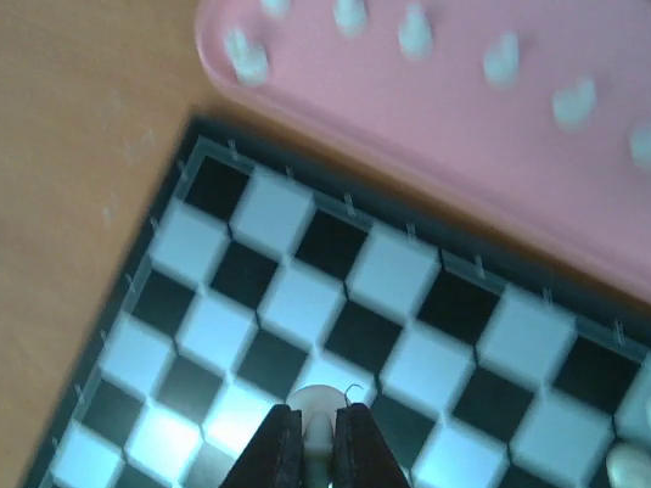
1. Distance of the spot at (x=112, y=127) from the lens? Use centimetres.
Close to 26.2 cm.
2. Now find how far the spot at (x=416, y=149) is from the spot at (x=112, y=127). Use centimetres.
Looks like 16.5 cm.
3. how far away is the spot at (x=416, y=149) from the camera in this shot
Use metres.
About 0.232 m.
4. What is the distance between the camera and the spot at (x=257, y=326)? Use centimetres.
It's roughly 22.6 cm from the lens.
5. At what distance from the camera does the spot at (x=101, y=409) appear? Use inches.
9.4 in or so.
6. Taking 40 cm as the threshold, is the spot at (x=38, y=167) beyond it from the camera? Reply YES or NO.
NO
